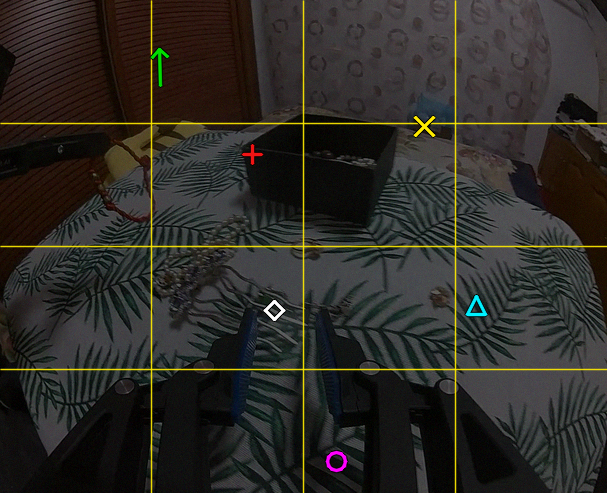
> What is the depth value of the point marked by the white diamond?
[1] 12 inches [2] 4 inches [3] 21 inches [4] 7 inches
4
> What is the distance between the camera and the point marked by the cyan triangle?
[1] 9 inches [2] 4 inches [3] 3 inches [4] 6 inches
4
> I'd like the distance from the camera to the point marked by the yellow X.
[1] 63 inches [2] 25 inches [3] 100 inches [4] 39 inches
1
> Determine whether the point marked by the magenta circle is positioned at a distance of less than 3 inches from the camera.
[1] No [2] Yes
1
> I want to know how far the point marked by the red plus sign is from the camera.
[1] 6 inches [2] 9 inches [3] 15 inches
2
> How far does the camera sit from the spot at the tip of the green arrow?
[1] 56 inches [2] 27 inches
2
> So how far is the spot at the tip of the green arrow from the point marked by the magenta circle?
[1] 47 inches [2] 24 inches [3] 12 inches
1
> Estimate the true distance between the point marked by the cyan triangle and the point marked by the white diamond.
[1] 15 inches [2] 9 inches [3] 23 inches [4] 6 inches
4
